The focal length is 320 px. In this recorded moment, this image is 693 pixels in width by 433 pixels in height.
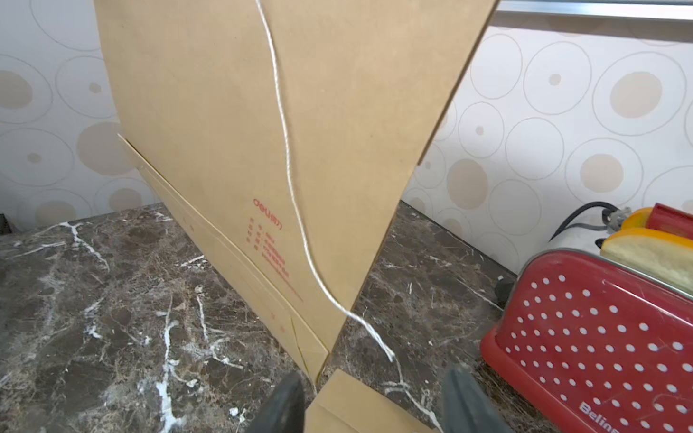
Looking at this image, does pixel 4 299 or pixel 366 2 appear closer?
pixel 366 2

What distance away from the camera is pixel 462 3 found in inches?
3.41

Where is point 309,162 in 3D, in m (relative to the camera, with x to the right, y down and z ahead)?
(-0.016, -0.024, 0.149)

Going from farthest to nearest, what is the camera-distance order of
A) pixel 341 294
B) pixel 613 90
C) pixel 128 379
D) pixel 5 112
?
pixel 5 112
pixel 613 90
pixel 128 379
pixel 341 294

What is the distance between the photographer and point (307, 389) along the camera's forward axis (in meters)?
0.384

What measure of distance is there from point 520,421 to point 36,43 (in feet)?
2.905

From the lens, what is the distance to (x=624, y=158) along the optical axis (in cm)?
43.0

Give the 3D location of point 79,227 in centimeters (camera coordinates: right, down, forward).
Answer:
(-47.8, 1.8, 62.2)

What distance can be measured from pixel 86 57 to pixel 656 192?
3.112ft

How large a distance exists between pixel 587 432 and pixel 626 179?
1.083 ft

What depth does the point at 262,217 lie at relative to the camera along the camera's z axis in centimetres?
18.6

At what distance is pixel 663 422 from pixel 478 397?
0.339 m

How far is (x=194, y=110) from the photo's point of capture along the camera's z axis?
0.197 meters

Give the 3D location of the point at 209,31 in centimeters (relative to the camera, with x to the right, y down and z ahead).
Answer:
(-6.9, -8.8, 16.5)

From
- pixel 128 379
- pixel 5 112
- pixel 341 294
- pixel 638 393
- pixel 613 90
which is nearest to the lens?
pixel 341 294

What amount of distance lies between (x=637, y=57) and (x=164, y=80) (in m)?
0.553

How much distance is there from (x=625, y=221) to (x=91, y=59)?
2.830 feet

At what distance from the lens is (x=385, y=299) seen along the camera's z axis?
50.9 centimetres

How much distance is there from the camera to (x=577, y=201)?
49.6 centimetres

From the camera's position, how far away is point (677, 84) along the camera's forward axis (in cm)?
36.4

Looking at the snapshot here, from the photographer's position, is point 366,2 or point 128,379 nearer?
point 366,2

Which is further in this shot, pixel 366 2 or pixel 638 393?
pixel 638 393

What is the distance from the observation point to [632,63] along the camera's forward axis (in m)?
0.395
